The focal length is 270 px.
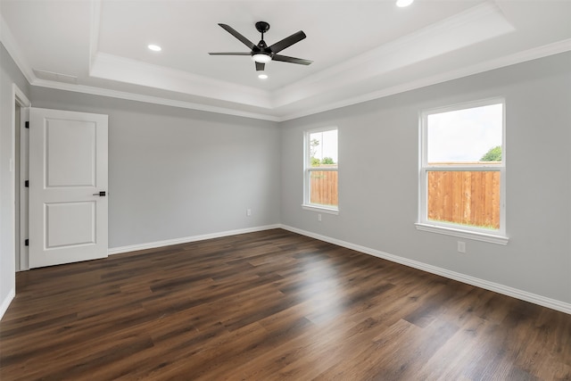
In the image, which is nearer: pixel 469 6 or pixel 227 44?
pixel 469 6

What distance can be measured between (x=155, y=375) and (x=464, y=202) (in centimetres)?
353

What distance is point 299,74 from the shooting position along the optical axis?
4.25m

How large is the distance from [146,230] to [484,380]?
4.58 metres

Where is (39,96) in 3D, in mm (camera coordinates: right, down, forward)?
(-3345, -1275, 3688)

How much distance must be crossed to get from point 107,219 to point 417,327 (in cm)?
420

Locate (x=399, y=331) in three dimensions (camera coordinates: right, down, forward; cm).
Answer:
(93, 116, 222)

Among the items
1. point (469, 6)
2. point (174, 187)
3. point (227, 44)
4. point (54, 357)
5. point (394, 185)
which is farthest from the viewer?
point (174, 187)

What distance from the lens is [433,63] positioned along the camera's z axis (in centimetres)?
307

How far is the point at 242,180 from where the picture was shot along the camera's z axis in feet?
18.4

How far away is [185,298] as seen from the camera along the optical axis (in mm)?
2795

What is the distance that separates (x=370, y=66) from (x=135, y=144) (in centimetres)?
374

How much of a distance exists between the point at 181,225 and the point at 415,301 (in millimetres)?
3866

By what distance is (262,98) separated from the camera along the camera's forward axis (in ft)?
16.9

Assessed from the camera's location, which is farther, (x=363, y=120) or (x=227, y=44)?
(x=363, y=120)

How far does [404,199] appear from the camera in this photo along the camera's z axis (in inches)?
151

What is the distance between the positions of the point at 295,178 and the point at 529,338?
4304 mm

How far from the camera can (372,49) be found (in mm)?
3367

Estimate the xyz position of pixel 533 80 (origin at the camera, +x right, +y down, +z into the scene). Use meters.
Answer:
(2.49, -1.10, 2.71)

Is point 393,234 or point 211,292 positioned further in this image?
point 393,234

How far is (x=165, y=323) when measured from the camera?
7.64ft

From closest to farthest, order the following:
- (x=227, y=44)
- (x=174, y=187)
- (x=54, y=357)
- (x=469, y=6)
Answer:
(x=54, y=357)
(x=469, y=6)
(x=227, y=44)
(x=174, y=187)

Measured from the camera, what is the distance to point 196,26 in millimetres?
2863
